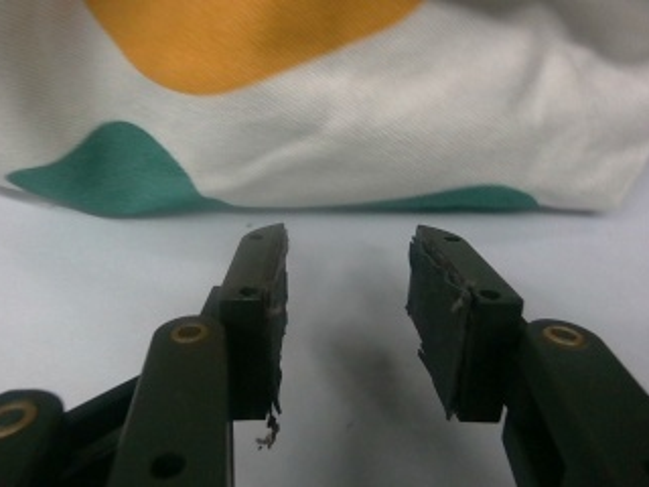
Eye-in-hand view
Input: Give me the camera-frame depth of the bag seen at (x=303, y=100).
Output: 0.107 m.
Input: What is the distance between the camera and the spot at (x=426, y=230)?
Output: Estimated at 0.108 m.
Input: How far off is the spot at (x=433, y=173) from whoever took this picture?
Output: I'd estimate 0.120 m.
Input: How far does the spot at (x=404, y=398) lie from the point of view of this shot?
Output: The spot at (x=404, y=398) sits about 0.118 m away.
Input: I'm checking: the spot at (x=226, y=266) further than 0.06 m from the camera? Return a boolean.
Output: True
